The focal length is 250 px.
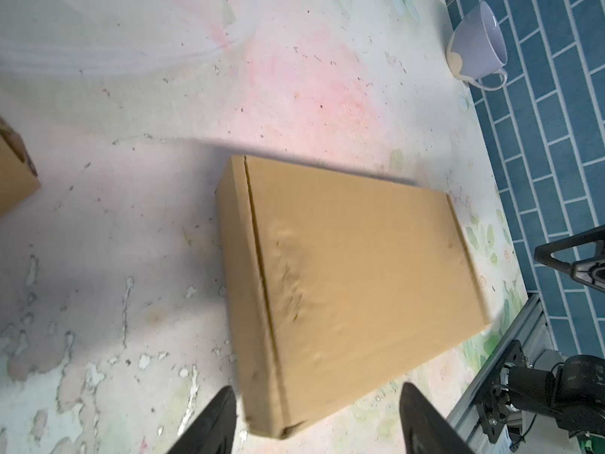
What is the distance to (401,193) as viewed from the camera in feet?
0.89

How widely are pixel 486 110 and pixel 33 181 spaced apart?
823 millimetres

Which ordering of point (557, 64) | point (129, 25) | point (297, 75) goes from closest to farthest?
point (129, 25) → point (297, 75) → point (557, 64)

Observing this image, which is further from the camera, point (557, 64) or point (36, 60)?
point (557, 64)

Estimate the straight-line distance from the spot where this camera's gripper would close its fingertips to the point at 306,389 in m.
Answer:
0.07

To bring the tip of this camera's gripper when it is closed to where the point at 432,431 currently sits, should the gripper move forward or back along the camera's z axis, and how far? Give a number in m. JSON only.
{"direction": "back", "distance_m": 0.027}

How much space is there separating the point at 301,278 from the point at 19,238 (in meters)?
0.16

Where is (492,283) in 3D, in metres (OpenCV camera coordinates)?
(0.374, 0.105, 0.472)

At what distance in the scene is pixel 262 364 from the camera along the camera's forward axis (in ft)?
0.48

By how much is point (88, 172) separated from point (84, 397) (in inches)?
5.09

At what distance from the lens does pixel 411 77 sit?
449mm

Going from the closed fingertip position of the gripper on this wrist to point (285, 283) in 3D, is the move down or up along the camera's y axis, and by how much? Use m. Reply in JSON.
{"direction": "up", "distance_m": 0.023}

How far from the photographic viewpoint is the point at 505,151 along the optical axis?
0.62 metres

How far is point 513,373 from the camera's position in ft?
1.27

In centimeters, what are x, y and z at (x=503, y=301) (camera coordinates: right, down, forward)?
(41.0, 14.2, 48.5)

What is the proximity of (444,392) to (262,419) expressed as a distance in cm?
30.1

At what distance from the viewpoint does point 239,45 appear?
0.27 m

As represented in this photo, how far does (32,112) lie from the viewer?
0.557 ft

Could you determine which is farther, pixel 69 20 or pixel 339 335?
pixel 69 20

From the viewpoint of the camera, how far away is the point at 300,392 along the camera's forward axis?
0.14 m

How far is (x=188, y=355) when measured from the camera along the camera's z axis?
0.18 m

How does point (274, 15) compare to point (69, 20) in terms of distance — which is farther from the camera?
point (274, 15)

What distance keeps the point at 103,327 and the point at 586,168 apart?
81.7cm

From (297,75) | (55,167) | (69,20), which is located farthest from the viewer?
(297,75)

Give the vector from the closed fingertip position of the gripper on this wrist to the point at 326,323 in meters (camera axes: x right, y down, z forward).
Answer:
(0.012, 0.004, 0.080)

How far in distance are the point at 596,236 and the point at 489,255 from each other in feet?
0.81

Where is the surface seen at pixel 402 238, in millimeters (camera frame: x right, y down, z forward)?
(100, 12, 248)
